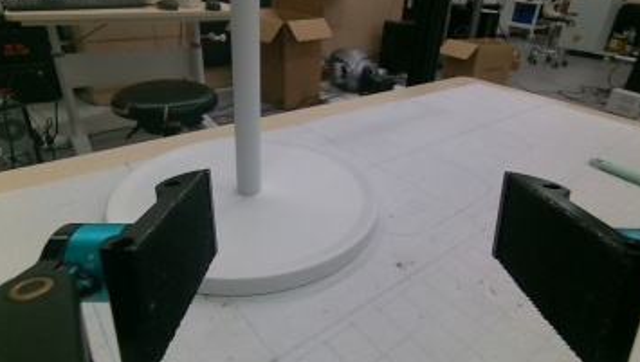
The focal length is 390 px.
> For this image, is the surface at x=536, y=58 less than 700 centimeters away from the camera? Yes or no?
Yes.
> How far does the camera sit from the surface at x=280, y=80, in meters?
It's 2.360 meters away.
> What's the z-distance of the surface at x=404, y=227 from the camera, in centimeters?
Approximately 30.0 centimeters.
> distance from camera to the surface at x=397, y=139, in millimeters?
About 450 millimeters.
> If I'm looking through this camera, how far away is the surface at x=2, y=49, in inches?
Maybe 82.1 inches.
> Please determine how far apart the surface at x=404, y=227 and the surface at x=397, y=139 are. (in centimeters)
It's about 17.4 centimeters.
